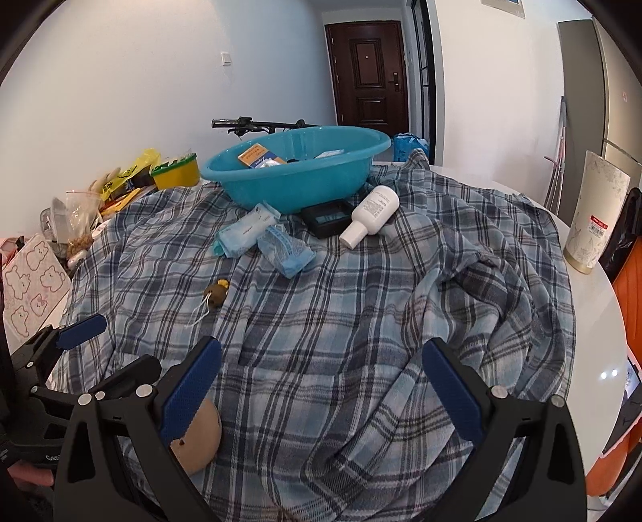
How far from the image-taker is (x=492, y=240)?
25.1 cm

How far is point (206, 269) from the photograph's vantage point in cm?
30.3

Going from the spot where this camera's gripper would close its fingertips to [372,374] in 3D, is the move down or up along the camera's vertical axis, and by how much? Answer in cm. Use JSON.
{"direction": "down", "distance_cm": 3.6}

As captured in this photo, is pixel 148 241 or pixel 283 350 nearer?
pixel 283 350

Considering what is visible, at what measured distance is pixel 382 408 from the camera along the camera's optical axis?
13.7cm

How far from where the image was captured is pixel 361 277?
0.259 m

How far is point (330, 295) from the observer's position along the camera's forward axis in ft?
0.798

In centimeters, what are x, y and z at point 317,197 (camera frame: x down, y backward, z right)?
(-10.3, -34.8, -0.4)

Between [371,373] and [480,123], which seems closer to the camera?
[371,373]

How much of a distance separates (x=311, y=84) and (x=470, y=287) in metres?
3.126

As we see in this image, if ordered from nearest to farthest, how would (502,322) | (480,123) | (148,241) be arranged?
1. (502,322)
2. (148,241)
3. (480,123)

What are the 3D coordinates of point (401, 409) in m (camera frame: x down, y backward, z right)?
(0.095, -0.140, 0.055)

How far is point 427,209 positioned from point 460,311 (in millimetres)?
183

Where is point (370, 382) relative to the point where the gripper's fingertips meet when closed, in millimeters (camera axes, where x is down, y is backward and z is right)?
(39, -21, 33)

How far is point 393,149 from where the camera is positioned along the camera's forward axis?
10.370ft

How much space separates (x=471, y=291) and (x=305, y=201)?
0.250 metres

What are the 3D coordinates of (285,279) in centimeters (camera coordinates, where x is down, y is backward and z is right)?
(1.2, -27.0, -3.8)

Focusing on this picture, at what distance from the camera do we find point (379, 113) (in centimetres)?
340.5

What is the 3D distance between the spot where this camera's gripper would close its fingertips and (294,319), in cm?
9.7

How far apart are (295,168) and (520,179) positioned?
1793 millimetres

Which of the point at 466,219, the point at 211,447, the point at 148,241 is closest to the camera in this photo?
the point at 211,447

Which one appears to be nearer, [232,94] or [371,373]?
[371,373]

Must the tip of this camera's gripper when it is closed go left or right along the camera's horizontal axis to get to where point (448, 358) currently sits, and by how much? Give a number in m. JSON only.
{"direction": "right", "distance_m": 0.050}

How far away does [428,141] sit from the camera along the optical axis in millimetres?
2246

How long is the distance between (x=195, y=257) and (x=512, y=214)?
20.34 inches

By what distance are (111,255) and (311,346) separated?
16.83 inches

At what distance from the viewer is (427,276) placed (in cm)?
20.7
